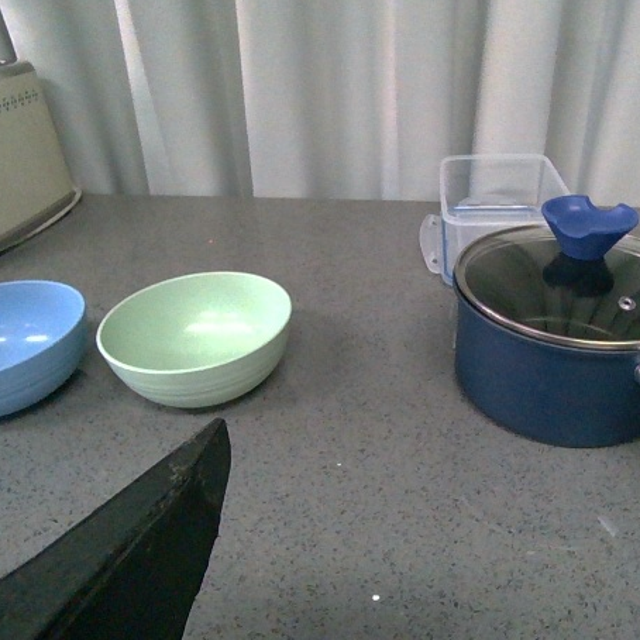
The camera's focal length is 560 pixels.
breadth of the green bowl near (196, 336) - 13 centimetres
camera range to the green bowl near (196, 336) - 46 centimetres
